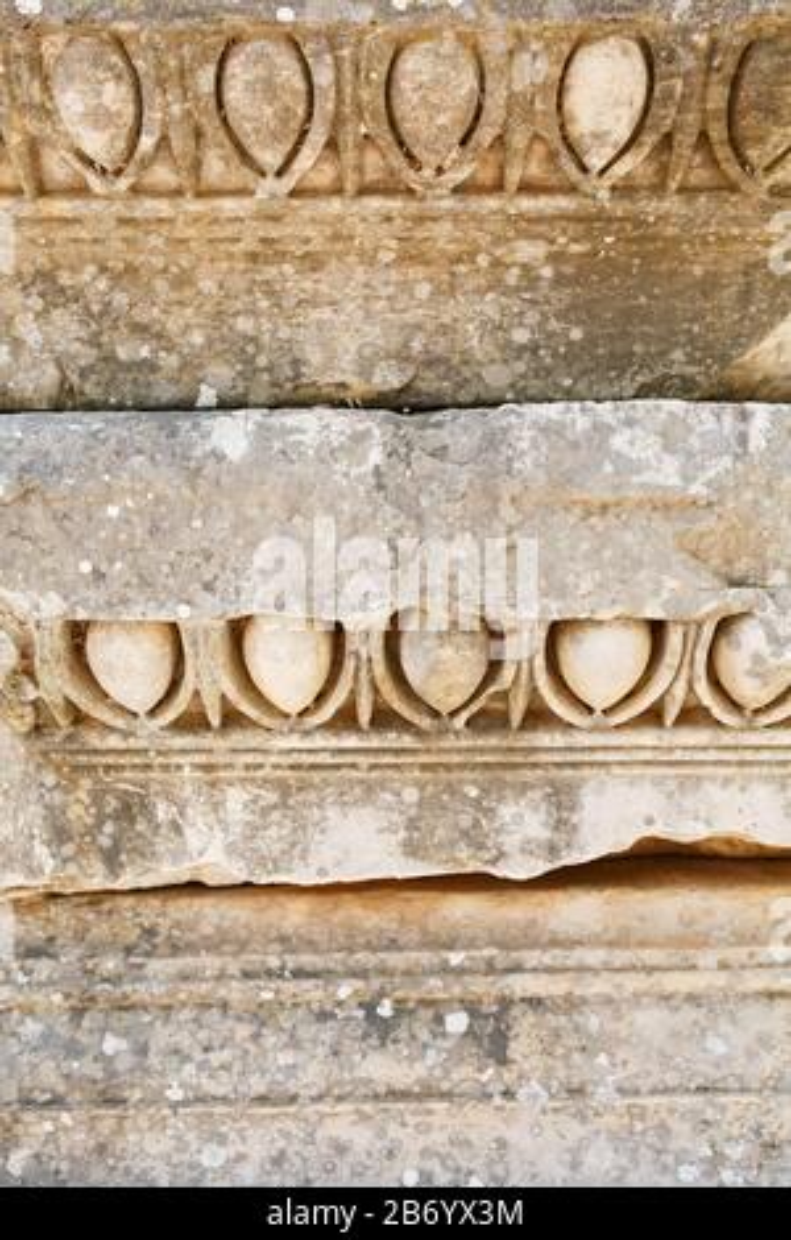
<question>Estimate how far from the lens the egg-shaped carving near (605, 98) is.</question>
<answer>4.4 ft.</answer>
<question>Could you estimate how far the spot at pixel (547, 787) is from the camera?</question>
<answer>4.8 ft.</answer>
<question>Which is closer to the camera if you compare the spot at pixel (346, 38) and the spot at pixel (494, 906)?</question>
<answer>The spot at pixel (346, 38).</answer>
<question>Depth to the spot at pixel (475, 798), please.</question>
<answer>4.8 ft.</answer>
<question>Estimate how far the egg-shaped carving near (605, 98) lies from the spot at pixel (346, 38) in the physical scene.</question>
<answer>0.6 ft.</answer>
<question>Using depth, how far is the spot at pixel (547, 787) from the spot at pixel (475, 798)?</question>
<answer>0.2 ft.</answer>
